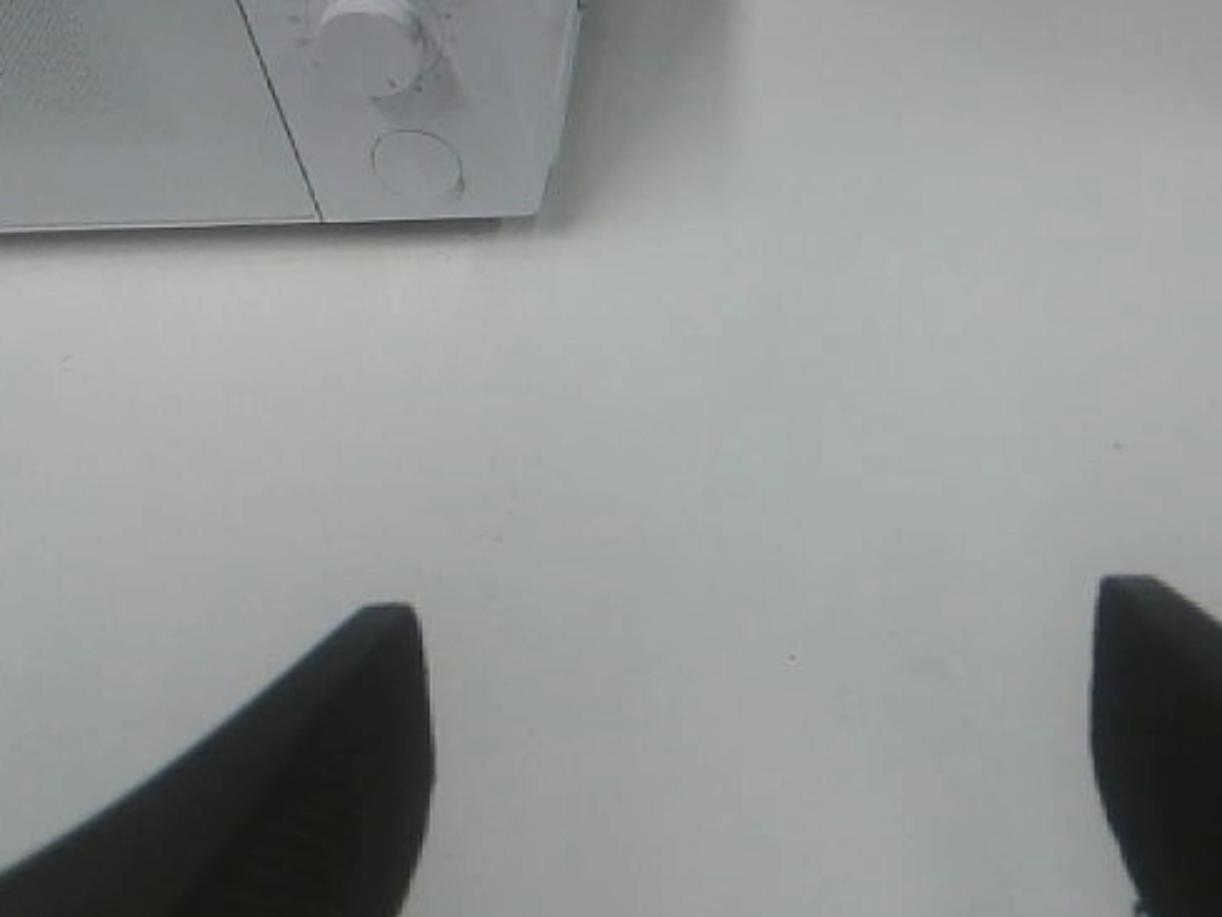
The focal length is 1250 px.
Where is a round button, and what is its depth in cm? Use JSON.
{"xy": [418, 163], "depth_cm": 49.3}
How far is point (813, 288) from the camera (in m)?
0.505
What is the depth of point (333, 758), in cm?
9.3
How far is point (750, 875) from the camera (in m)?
0.342
